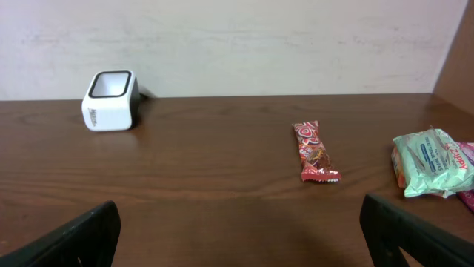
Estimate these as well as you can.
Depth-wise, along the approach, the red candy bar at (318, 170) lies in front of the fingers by 21.6cm.
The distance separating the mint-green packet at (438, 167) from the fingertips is 32.6cm.
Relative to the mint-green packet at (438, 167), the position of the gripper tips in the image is lower.
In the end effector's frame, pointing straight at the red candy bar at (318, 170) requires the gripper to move down.
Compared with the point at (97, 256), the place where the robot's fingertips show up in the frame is higher.
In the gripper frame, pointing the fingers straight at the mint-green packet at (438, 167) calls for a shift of 25.4cm to the right and 9.3cm down.
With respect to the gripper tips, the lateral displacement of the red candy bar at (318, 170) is 11.7cm to the right.
